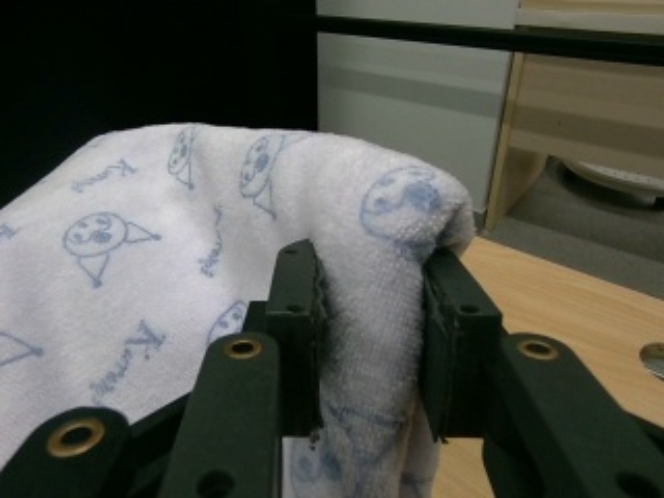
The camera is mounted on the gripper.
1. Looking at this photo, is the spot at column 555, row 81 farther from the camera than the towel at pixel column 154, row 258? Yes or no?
yes
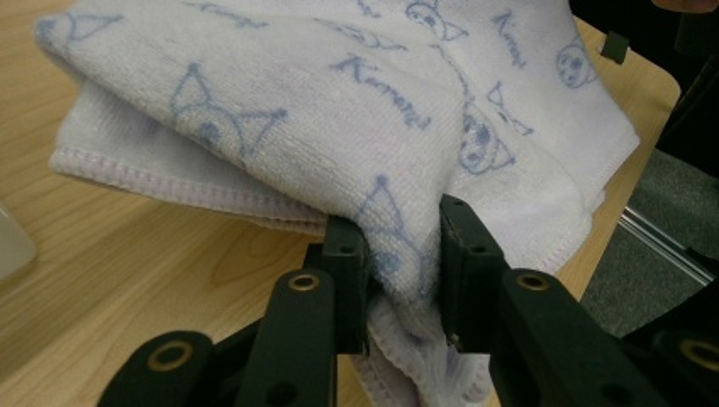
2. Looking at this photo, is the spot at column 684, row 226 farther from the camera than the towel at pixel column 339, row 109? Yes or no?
yes
